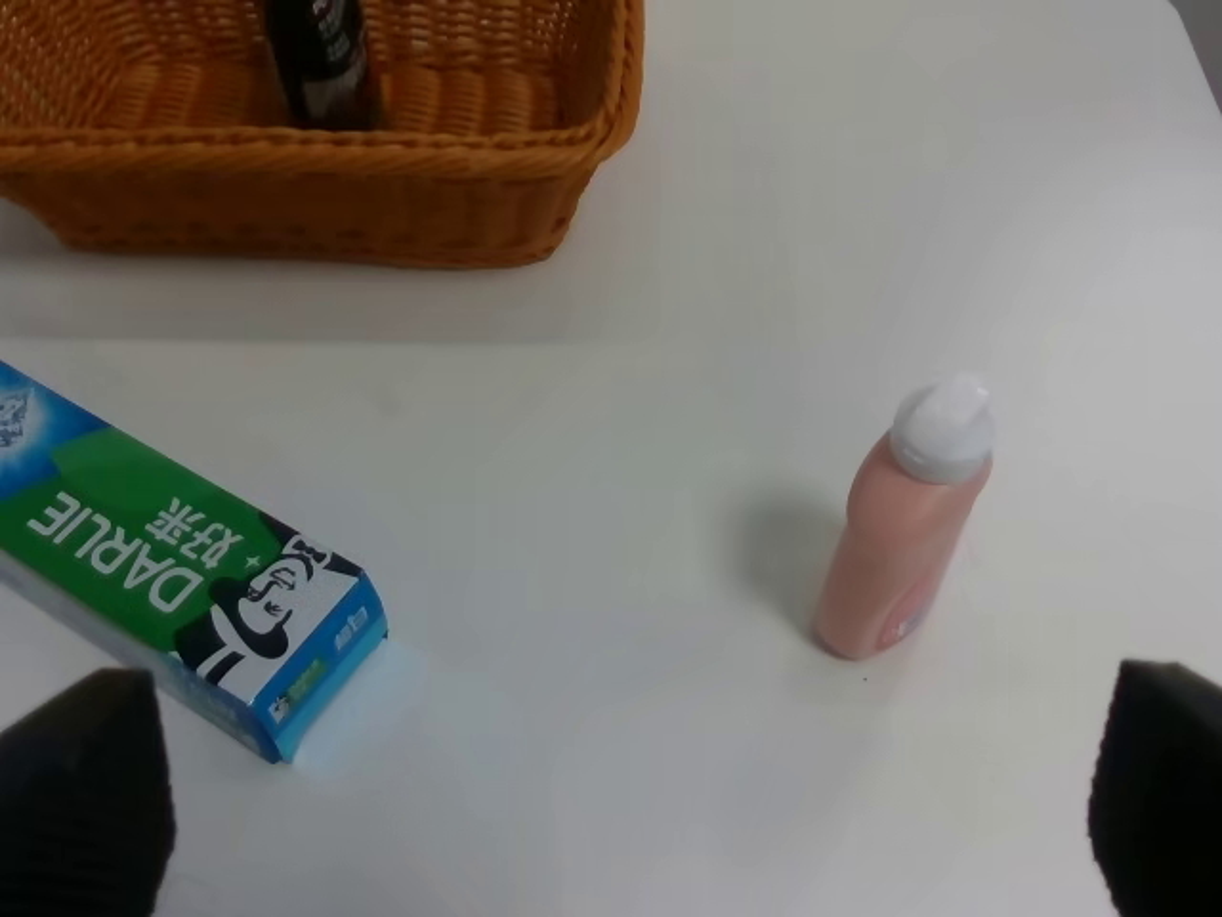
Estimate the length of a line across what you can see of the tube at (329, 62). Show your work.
True span: about 3.8 cm
Edge pixels: (280, 68), (367, 59)
Span in pixels = sqrt((367 - 280)^2 + (68 - 59)^2) = 87 px
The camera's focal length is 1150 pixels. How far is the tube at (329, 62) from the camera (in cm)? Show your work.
Depth = focal length * true span / span in pixels = 1150 * 3.8 / 87 = 50.2 cm
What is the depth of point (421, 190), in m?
0.446
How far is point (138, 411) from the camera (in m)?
0.466
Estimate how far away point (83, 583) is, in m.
0.373
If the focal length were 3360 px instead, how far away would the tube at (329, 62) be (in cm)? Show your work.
Depth = focal length * true span / span in pixels = 3360 * 3.8 / 87 = 146.8 cm
